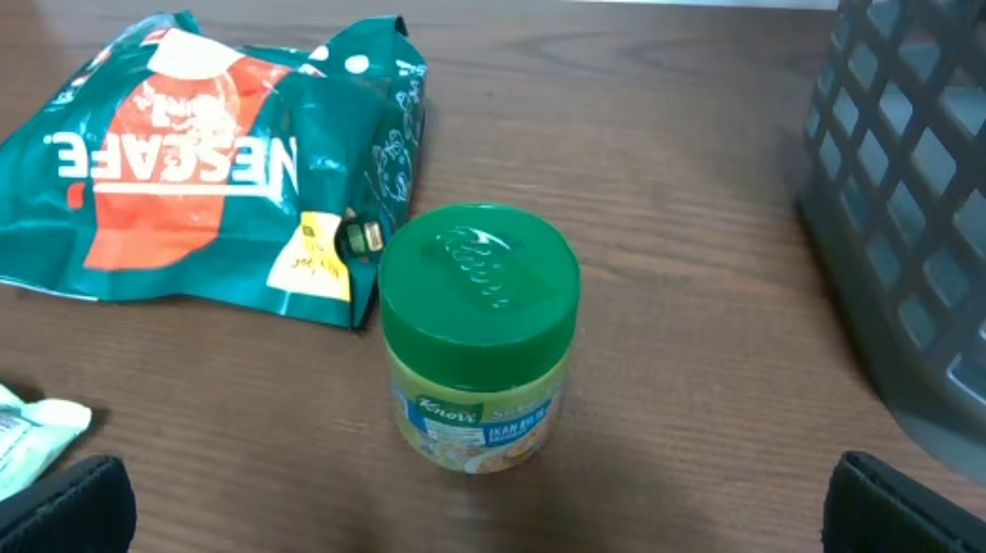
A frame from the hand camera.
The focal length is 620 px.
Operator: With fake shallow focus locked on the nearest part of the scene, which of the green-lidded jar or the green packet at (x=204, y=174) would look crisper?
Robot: the green-lidded jar
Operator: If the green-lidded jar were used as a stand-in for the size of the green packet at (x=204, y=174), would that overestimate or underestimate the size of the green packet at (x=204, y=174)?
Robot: underestimate
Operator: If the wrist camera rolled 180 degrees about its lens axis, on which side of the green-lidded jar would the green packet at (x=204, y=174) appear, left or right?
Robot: right
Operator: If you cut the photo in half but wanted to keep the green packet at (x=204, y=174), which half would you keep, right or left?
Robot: left
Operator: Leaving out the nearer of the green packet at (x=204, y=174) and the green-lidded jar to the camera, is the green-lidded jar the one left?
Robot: no
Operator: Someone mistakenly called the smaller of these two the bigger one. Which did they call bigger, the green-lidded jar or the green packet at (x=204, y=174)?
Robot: the green-lidded jar
